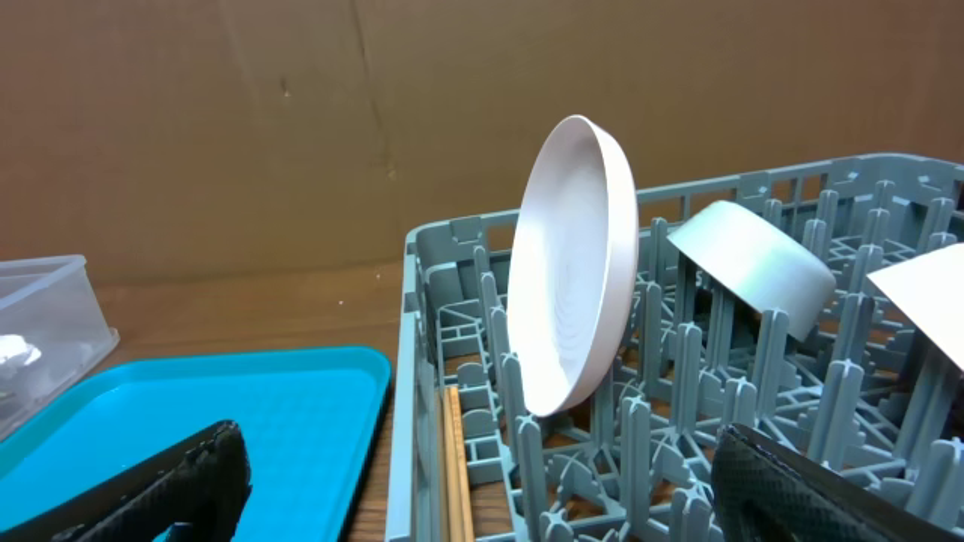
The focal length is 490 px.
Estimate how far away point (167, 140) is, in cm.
59.7
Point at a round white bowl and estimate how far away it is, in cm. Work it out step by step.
Position in the image: (750, 256)
Endpoints: (733, 292), (778, 229)
Size in pixels = √((778 − 733)² + (292 − 229)²) = 77 px
Real size ≈ 4.9 cm
Distance from the camera = focal length × real size ÷ size in pixels = 490 × 4.9 ÷ 77 = 31.2 cm
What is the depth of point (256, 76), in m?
0.554
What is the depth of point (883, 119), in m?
0.530
